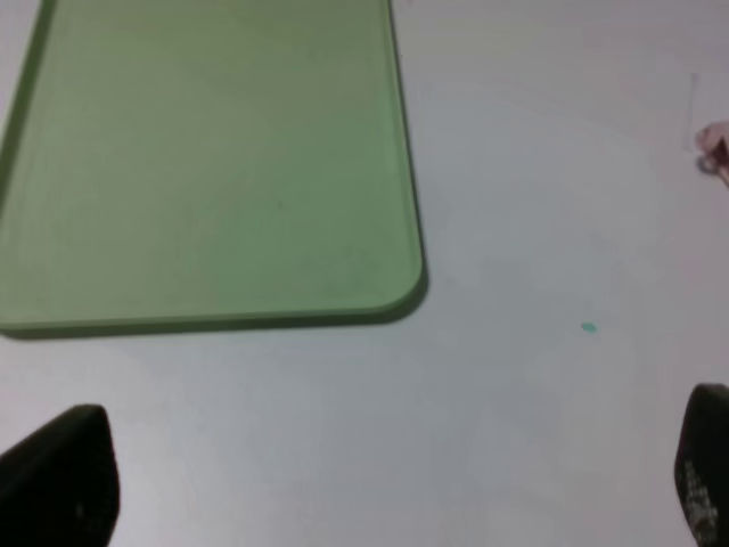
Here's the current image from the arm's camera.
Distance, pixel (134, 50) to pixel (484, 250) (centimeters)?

about 30 cm

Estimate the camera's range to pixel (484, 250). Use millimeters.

about 424 mm

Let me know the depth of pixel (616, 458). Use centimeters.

about 36 cm

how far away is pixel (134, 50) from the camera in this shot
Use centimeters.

about 51 cm

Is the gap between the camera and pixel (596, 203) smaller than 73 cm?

yes

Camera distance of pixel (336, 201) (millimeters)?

about 439 mm

